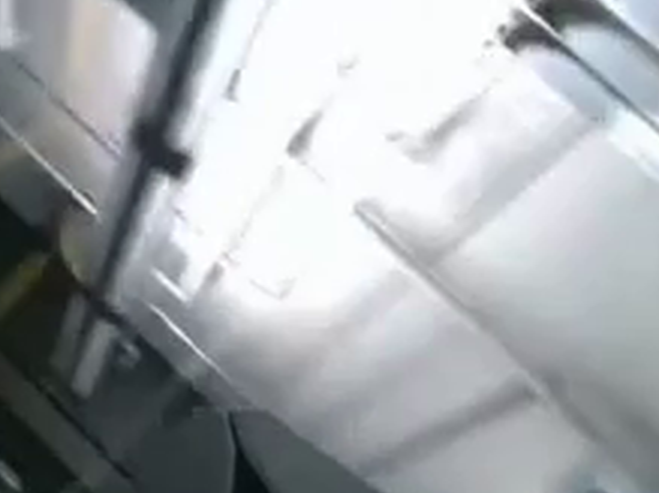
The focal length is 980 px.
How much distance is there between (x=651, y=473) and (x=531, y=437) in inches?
14.64

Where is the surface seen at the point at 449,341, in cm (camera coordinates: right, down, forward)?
(36.1, 30.2, 318.0)

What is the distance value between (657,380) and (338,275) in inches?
38.25

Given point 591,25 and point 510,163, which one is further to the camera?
point 510,163

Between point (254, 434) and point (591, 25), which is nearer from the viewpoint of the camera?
point (254, 434)

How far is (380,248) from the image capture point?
9.891 ft

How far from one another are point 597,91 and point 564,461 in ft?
4.966

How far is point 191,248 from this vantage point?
11.603 ft

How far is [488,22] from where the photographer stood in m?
2.228

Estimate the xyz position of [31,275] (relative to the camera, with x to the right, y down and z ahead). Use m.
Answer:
(-1.447, 0.138, 4.573)

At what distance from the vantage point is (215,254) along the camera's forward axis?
11.335ft

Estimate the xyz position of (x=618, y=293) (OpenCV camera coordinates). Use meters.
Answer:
(0.727, 0.125, 2.691)

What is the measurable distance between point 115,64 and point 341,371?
137.0 cm

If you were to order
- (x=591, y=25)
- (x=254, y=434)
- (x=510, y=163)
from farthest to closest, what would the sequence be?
(x=510, y=163)
(x=591, y=25)
(x=254, y=434)

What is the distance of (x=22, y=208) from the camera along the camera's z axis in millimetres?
4583

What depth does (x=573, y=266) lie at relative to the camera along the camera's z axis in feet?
8.896

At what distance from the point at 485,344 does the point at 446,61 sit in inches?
41.55

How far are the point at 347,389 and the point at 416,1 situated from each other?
176.5cm

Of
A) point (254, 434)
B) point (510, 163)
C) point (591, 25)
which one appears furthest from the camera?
point (510, 163)

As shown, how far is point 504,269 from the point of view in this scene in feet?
9.355

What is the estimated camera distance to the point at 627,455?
3135 millimetres

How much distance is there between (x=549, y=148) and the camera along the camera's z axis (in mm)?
2467
